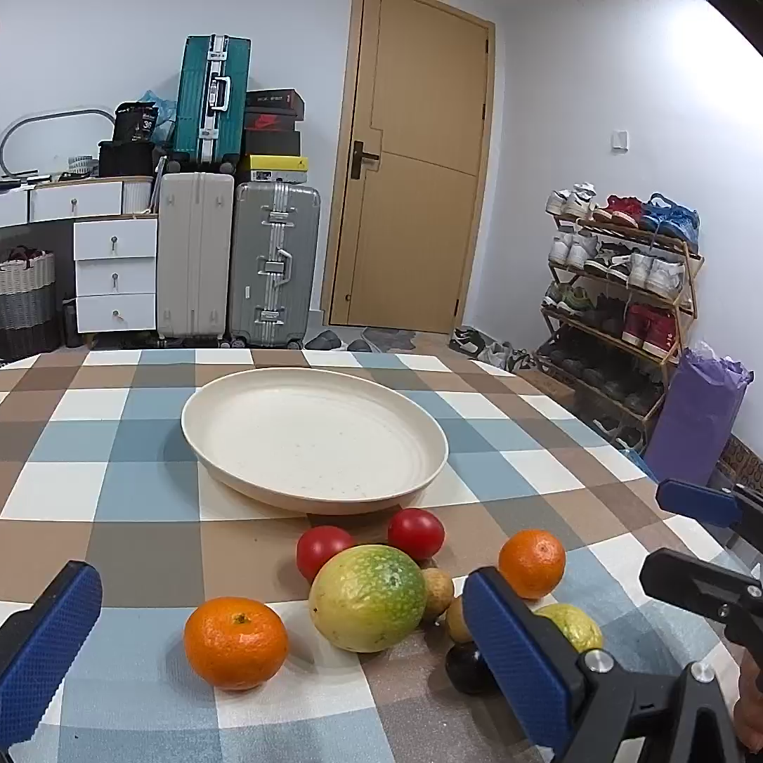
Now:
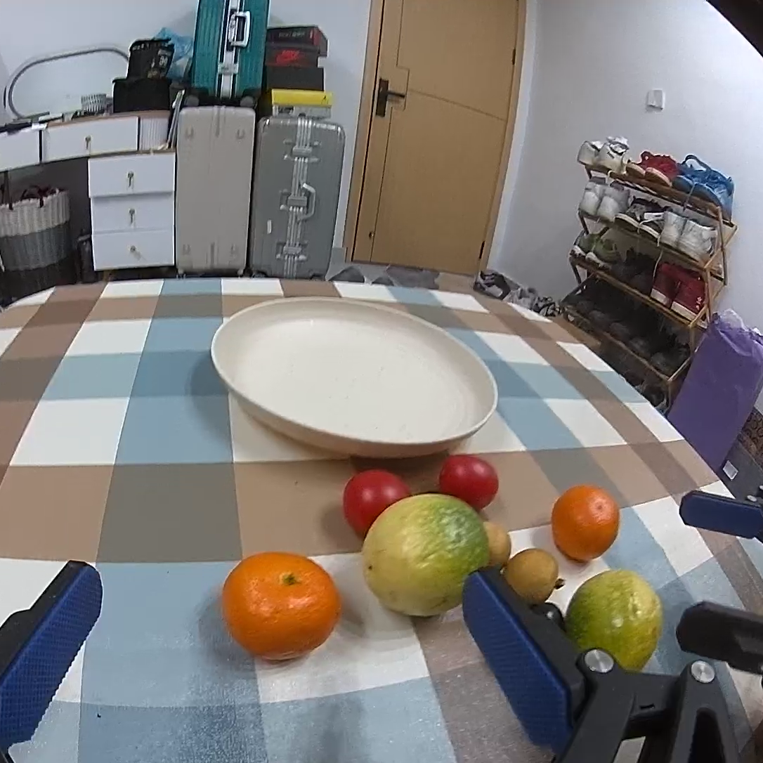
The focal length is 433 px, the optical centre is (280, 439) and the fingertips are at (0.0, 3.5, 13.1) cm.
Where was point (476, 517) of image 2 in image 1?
[412, 563]
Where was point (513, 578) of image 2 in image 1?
[451, 618]
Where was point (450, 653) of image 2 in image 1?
[396, 686]
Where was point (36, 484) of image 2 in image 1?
[23, 536]
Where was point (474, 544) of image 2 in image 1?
[407, 586]
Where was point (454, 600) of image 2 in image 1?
[393, 636]
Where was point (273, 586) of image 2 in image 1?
[225, 624]
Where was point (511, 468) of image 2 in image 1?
[461, 519]
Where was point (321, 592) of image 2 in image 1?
[269, 630]
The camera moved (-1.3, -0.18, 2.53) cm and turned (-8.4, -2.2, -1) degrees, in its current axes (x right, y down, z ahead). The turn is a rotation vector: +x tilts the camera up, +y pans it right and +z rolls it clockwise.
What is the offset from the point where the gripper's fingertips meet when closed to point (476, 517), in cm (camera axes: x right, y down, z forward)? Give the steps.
In image 1: (412, 563)
Lens distortion: too large to triangulate
Depth by eye: about 15.2 cm
Right of the camera: about 7.5 cm
Down from the camera: about 3.0 cm
Offset = (right, down, depth) - fingertips = (7.5, 3.0, 15.2) - (0.0, 3.5, 13.1) = (7.5, -0.5, 2.1) cm
Between the fingers? no
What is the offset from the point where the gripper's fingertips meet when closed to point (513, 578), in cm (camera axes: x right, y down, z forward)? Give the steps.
In image 1: (451, 618)
Lens distortion: too large to triangulate
Depth by eye: about 15.9 cm
Right of the camera: about 10.0 cm
Down from the camera: about 5.9 cm
Offset = (right, down, depth) - fingertips = (10.0, 5.9, 15.9) - (0.0, 3.5, 13.1) = (10.0, 2.4, 2.8) cm
Between the fingers? no
